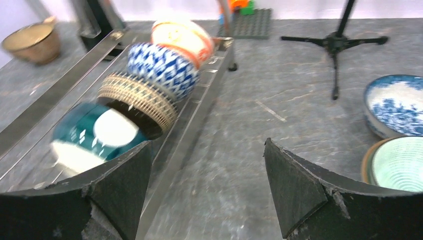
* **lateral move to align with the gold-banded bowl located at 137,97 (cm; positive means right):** -8.4
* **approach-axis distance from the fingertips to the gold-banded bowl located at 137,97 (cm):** 9.9
